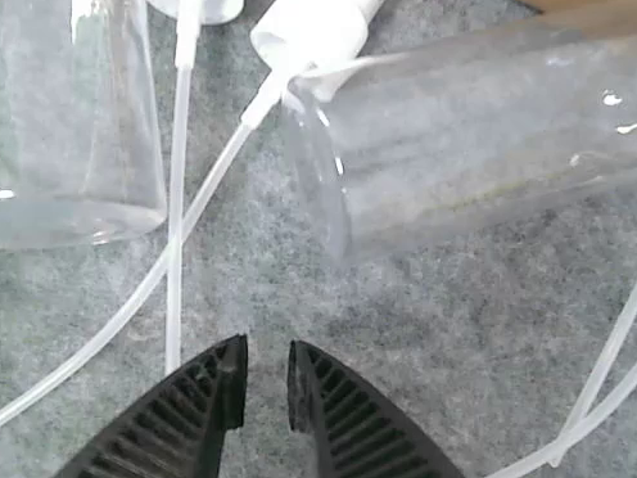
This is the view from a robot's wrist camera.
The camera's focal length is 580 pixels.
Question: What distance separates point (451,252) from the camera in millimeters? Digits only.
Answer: 170

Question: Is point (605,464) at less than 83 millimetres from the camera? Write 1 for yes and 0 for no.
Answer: 0

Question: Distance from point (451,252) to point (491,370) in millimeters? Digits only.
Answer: 36

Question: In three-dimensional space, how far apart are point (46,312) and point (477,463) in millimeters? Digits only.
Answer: 126

